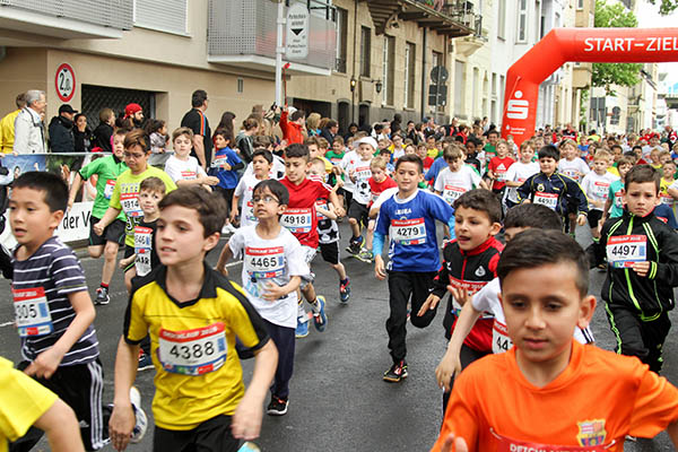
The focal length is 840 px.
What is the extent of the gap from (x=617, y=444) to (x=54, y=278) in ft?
8.65

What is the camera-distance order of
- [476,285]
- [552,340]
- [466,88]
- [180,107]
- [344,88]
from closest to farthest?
1. [552,340]
2. [476,285]
3. [180,107]
4. [344,88]
5. [466,88]

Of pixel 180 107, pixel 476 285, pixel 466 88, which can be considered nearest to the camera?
pixel 476 285

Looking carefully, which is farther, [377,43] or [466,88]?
[466,88]

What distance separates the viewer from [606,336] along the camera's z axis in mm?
7996

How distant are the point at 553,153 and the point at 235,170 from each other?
5.36 m

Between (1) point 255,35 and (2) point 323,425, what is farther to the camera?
(1) point 255,35

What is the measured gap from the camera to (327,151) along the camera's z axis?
16125 mm

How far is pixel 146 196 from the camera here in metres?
6.74

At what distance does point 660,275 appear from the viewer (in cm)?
534

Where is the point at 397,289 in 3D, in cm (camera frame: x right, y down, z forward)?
(46, 51, 667)

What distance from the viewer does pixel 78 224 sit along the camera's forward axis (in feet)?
39.9

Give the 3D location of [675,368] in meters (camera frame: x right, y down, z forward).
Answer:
(2.79, 1.19, 6.95)

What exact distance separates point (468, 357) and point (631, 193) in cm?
187

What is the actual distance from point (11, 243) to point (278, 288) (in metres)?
6.82

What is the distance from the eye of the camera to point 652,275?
5.34 m

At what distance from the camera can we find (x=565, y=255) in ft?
7.90

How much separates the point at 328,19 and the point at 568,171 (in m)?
12.6

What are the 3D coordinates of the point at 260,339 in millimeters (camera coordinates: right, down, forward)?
(-323, 467, 3441)

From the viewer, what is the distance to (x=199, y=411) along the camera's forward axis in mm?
3441

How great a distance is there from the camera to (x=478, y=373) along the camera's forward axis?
2.50m

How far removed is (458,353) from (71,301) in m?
1.79

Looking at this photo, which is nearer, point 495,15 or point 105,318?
point 105,318
